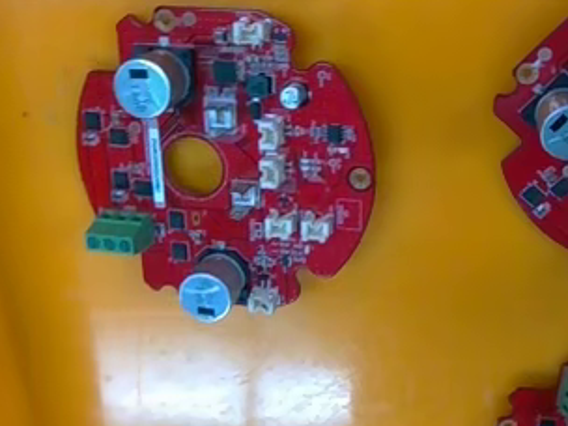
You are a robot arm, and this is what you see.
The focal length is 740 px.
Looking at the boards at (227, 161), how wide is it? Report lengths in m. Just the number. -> 0.09
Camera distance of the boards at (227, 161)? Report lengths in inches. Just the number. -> 8
